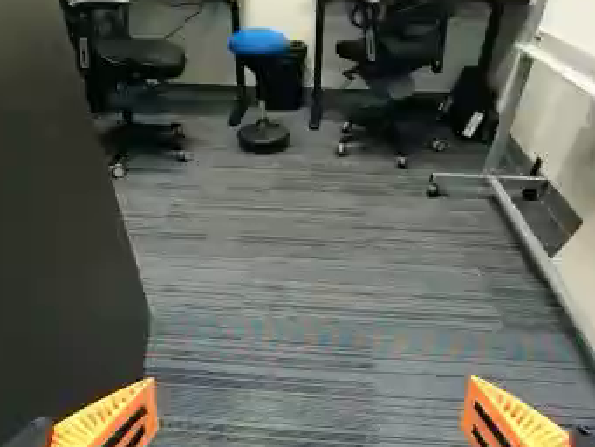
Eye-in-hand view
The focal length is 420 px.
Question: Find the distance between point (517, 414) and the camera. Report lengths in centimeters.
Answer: 13.8 centimeters

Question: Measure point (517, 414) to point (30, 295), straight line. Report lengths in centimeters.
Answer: 68.3 centimeters

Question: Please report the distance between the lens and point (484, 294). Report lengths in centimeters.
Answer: 151.4 centimeters

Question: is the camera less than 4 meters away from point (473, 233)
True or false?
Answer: true

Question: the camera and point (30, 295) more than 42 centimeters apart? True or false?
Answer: true

